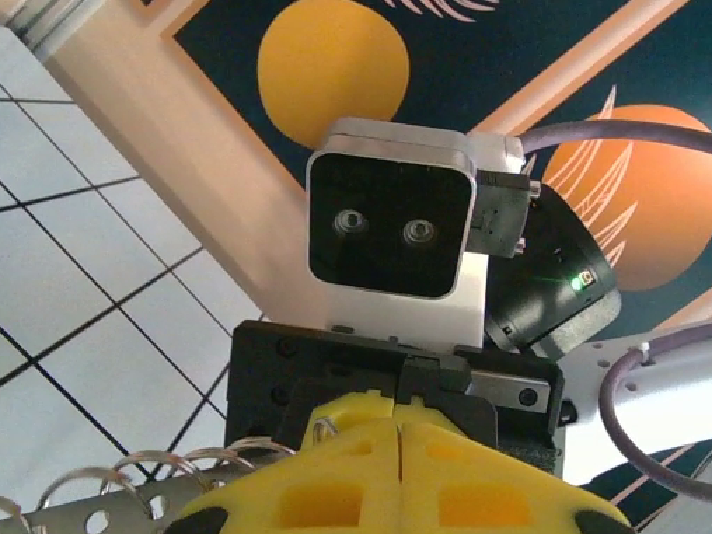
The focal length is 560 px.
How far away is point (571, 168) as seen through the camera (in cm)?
65.2

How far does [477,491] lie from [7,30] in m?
0.680

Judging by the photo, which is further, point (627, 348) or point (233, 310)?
point (233, 310)

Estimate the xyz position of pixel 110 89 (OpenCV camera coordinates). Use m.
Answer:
(-0.294, -0.214, 0.671)

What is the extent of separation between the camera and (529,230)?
23.1cm

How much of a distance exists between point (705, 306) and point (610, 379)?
0.525m

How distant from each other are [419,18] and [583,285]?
1.613 ft

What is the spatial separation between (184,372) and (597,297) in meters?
0.331

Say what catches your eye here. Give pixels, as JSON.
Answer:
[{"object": "perforated strip", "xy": [90, 524]}]

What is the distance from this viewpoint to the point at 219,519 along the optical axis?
6.4 cm

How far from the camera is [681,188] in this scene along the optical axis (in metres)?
0.646

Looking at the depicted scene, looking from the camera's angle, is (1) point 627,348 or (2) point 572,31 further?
(2) point 572,31

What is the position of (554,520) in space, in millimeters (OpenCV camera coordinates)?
(22, 29, 62)

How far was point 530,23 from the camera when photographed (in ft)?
2.005

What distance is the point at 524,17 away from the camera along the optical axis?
0.610 meters

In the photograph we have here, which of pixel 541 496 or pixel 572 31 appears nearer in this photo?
pixel 541 496

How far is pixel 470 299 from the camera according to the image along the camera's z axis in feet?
0.546

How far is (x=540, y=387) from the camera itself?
168mm
